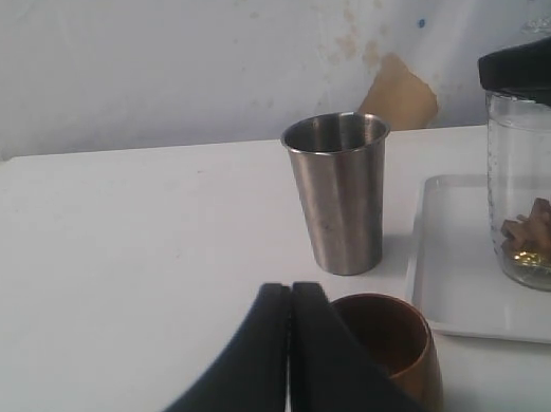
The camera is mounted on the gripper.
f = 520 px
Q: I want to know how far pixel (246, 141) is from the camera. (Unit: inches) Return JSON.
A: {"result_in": 31.8}
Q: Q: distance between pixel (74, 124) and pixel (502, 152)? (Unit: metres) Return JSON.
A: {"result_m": 0.678}
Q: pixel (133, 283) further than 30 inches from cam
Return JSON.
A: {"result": false}
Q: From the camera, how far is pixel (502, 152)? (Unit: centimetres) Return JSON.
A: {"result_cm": 35.2}
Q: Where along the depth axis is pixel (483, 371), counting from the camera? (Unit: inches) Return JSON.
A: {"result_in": 13.1}
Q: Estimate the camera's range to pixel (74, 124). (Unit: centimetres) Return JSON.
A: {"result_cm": 82.8}
